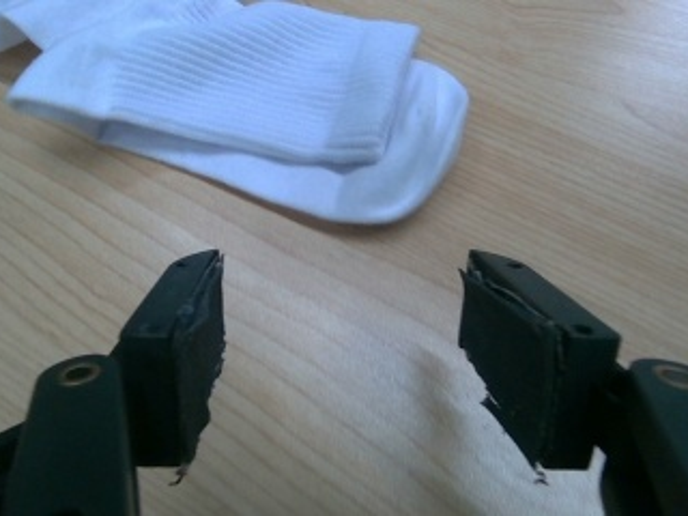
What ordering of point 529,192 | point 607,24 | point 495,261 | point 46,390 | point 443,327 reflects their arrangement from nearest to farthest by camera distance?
point 46,390 → point 495,261 → point 443,327 → point 529,192 → point 607,24

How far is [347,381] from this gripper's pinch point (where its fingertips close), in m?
0.038

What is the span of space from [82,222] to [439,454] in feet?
0.468

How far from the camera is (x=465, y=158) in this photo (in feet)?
0.557

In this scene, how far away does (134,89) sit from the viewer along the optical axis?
17.4 centimetres

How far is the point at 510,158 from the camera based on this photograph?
16.9cm

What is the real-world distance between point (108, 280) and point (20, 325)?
0.032 meters

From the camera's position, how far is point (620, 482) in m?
0.068

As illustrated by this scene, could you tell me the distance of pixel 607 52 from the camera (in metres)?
0.190

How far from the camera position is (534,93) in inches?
7.17

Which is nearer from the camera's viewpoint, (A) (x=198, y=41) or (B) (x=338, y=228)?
(B) (x=338, y=228)

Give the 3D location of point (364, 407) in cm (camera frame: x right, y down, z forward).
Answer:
(0.5, 4.2, 13.3)

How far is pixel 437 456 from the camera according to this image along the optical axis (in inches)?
4.99

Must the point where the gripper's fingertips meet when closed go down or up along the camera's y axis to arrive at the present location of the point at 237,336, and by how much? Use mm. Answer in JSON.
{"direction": "down", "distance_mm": 18}

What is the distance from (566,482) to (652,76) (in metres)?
0.150

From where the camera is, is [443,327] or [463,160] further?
[463,160]

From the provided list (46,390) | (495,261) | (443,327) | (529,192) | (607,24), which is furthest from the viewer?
(607,24)

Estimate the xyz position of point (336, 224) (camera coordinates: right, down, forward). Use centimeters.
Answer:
(-0.3, -1.1, 16.0)

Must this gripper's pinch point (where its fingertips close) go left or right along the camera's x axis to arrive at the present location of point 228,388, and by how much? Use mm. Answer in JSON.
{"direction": "left", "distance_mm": 33}

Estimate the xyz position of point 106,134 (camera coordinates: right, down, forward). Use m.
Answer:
(-0.095, -0.050, 0.179)

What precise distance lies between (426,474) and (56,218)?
15.3cm

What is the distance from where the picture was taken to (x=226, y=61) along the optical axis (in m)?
0.181

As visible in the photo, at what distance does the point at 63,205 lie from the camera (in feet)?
0.550

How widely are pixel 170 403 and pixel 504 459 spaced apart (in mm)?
95

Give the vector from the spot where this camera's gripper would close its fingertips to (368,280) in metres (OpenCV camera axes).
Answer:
(0.009, 0.001, 0.037)

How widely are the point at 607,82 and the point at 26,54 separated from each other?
250mm

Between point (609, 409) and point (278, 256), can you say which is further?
point (278, 256)
